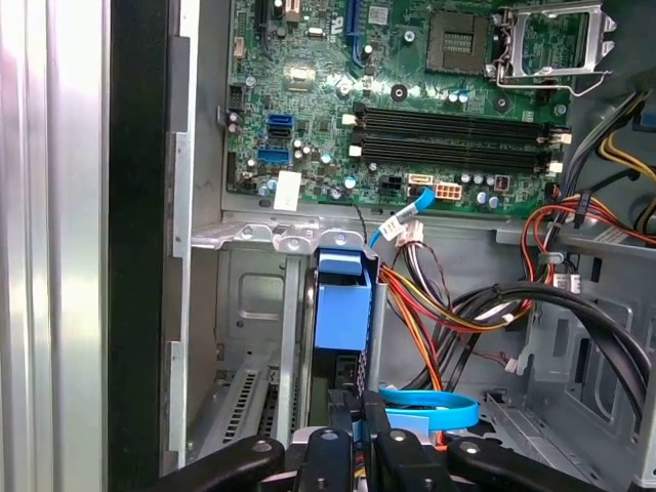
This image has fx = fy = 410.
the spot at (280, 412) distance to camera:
0.170 m
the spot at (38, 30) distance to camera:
0.291 m
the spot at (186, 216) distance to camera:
0.145 m
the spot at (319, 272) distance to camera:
0.161 m
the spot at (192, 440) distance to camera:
0.217 m
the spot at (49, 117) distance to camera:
0.300 m
